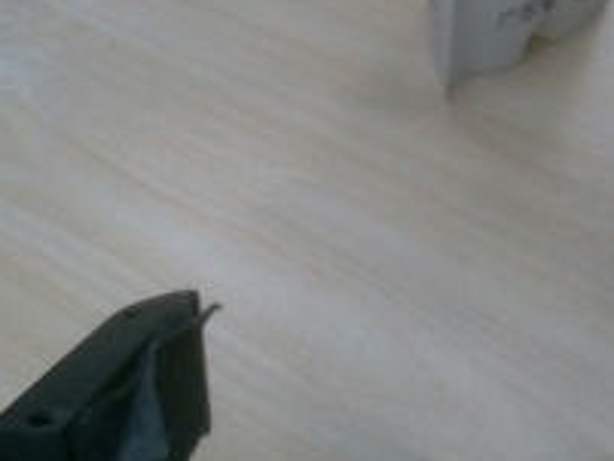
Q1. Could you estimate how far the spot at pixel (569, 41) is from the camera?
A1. 18.2 cm

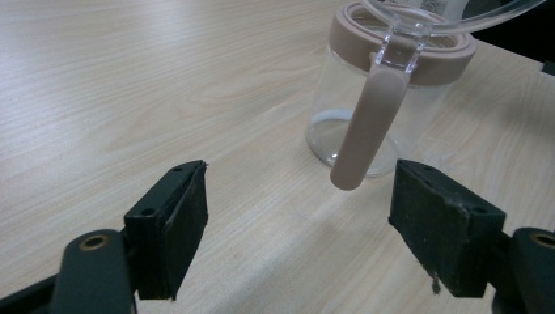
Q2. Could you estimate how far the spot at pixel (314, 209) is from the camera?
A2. 17.7 cm

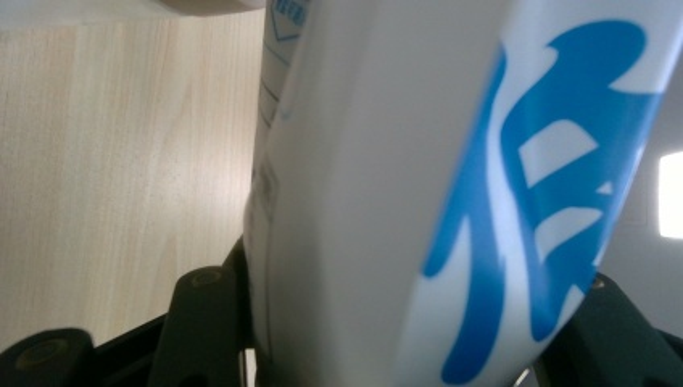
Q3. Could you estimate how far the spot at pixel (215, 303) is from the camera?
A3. 6.9 cm

